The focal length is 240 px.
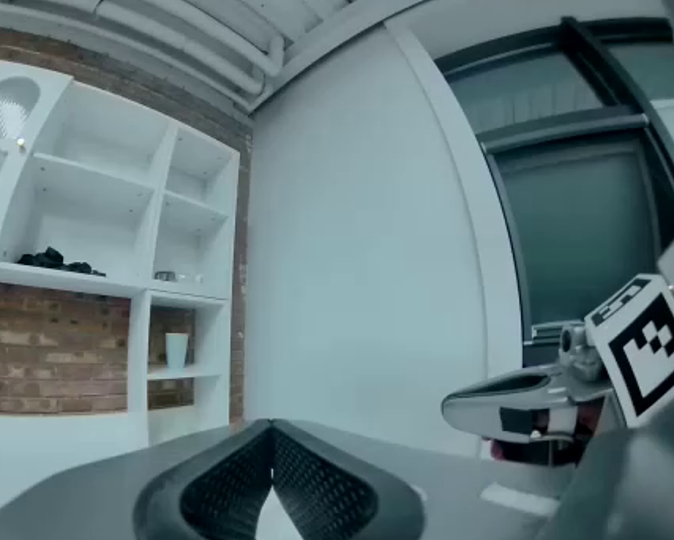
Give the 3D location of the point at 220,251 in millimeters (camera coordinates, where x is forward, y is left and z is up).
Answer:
(843, 442, 81)

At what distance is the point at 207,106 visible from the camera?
130.3cm

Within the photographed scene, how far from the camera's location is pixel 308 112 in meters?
1.29

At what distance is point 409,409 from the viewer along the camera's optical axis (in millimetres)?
698

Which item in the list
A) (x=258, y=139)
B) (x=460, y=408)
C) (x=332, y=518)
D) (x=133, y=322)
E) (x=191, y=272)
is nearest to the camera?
(x=332, y=518)

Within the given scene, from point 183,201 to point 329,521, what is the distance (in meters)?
0.90

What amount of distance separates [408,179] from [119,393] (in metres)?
1.37

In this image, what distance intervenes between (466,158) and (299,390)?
107.3 cm

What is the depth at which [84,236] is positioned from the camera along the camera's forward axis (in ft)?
1.80

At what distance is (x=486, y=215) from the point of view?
2.283 ft

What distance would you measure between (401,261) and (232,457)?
82.8cm

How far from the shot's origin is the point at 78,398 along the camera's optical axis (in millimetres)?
434

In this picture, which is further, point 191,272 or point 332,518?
point 191,272

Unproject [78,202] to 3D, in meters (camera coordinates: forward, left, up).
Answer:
(0.530, 0.881, 0.292)

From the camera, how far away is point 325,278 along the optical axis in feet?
3.26

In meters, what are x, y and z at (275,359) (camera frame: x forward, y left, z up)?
(1.033, 0.280, -0.419)

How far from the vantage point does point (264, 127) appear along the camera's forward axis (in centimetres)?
151.8

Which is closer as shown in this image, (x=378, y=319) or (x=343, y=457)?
(x=343, y=457)

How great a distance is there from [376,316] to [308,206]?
2.010 feet

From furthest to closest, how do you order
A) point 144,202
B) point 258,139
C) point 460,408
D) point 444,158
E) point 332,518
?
point 258,139 > point 444,158 > point 144,202 > point 460,408 > point 332,518

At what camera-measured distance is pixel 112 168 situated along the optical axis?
2.230 ft

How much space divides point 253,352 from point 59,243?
990mm
